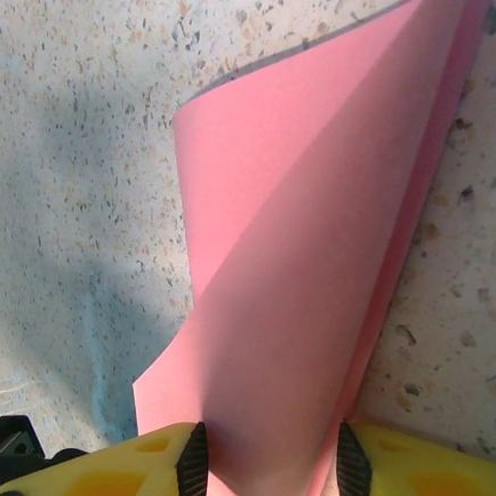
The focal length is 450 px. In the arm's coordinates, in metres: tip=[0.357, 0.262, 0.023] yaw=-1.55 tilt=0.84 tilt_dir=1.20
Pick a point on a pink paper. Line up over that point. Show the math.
Pink paper: at (308, 159)
Spot straight below the gripper: (283, 439)
Error right in the picture ≈ 0.003 m
Error up in the picture ≈ 0.058 m
Picture right, in the arm's axes = (cos(yaw), sin(yaw)) = (cos(-1.55), sin(-1.55)) = (0.021, -1.000)
Picture up, in the arm's axes = (-sin(yaw), cos(yaw)) = (1.000, 0.021)
Move = error right × picture right + error up × picture up = 0.003 × (0.021, -1.000) + 0.058 × (1.000, 0.021) = (0.058, -0.002) m
New position = tip + move = (0.357, 0.262) + (0.058, -0.002) = (0.415, 0.260) m
Distance to move = √(0.058² + (-0.002)²) = 0.058 m
Lined up already (within 0.02 m)? 0.058 ≥ 0.02, so no
